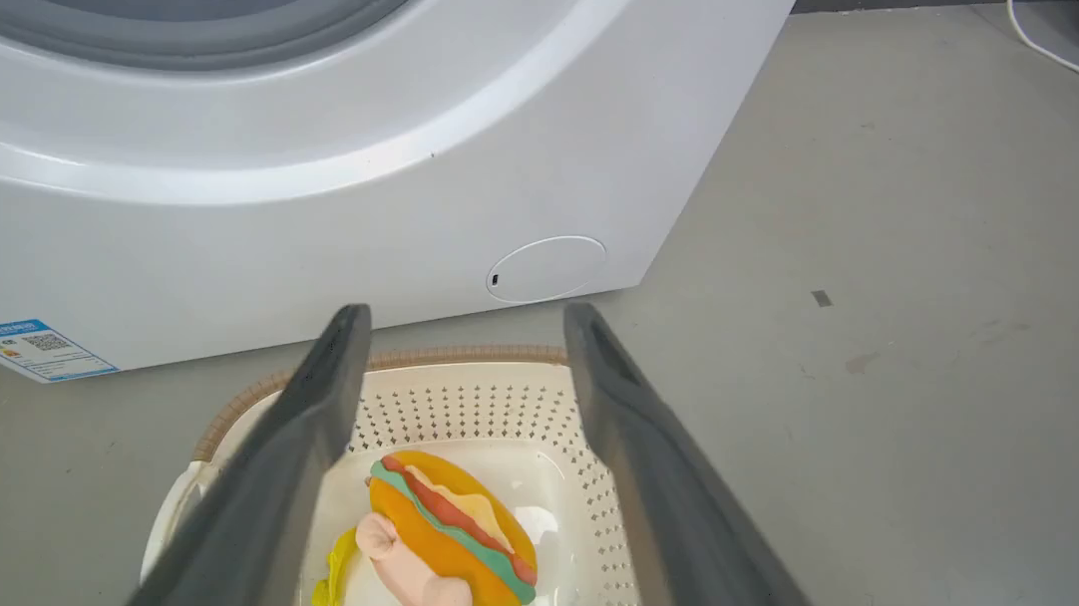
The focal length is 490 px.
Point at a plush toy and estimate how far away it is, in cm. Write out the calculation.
Location: (430, 563)
Opposite edges: (330, 555), (535, 555)
Size in pixels = 535 - 330 = 205 px
Physical size ≈ 14.7 cm
Distance = focal length * physical size / size in pixels = 490 * 14.7 / 205 = 35.1 cm
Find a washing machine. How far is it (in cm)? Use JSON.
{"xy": [195, 140], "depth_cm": 29.0}
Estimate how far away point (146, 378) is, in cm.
49.3
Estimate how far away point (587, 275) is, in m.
0.47
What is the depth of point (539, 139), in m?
0.31
